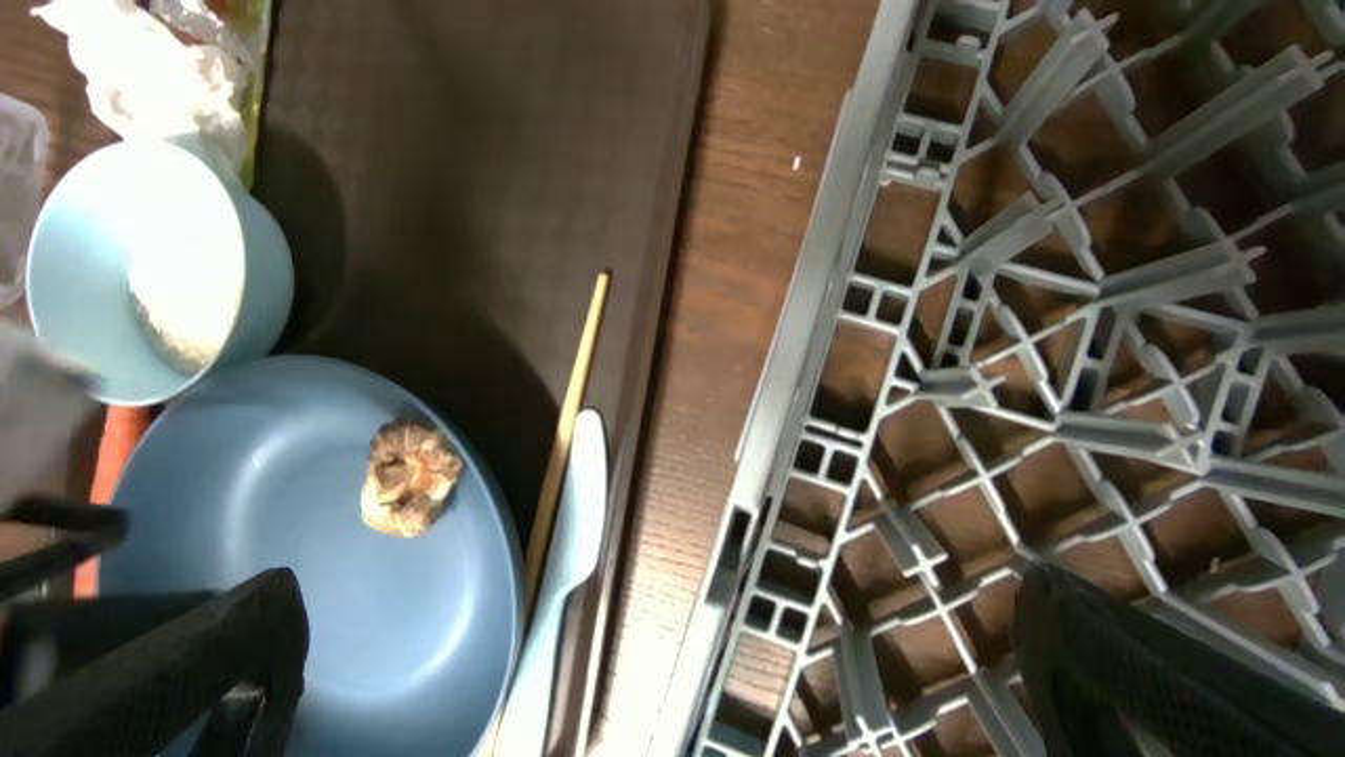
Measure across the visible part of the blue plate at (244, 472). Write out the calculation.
Actual span ≈ 19.2 cm
Edge pixels: (166, 413), (500, 702)
Apparent span = √((500 − 166)² + (702 − 413)²) = 442 px
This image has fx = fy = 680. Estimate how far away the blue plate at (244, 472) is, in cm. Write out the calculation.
Depth = focal length × actual span ÷ apparent span = 680 × 19.2 ÷ 442 = 29.5 cm
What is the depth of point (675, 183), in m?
0.30
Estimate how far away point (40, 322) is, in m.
0.31
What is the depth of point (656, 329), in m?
0.30
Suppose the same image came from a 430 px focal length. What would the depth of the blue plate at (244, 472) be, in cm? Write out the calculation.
Depth = focal length × actual span ÷ apparent span = 430 × 19.2 ÷ 442 = 18.7 cm
